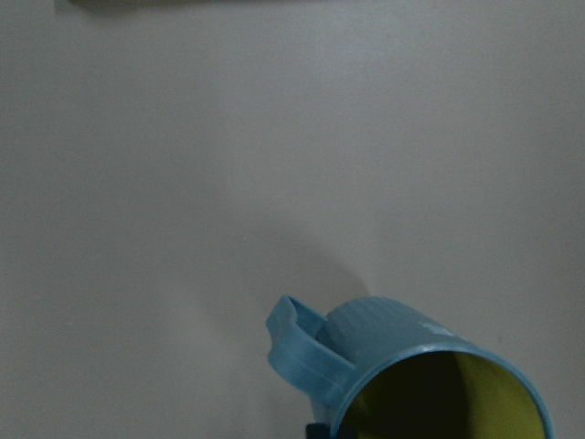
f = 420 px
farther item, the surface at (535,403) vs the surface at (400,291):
surface at (400,291)
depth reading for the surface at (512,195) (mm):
306
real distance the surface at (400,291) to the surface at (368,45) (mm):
178
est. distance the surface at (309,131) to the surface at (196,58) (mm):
94
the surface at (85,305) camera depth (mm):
279
